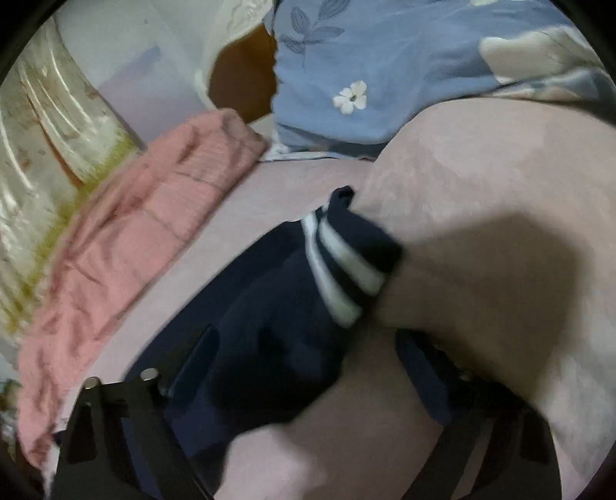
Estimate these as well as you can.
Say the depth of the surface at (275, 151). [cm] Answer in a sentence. The surface at (275, 151) lies at roughly 41.5 cm from the camera.
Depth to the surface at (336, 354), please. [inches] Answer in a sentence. In camera coordinates, the surface at (336, 354) has a depth of 4.4 in.
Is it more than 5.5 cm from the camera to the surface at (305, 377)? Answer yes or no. Yes.
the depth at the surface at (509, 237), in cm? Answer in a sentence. Seen from the camera, the surface at (509, 237) lies at a depth of 4.4 cm.
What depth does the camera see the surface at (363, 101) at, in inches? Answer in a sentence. In this image, the depth of the surface at (363, 101) is roughly 7.6 in.
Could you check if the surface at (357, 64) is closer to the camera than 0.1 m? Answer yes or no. No.
